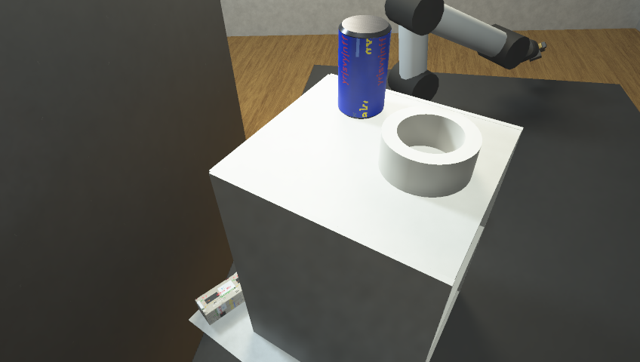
range to the can at <363, 65>: 0.50 m.
measured depth of the point at <23, 359>: 0.77 m.
the point at <157, 19> camera range: 1.08 m.
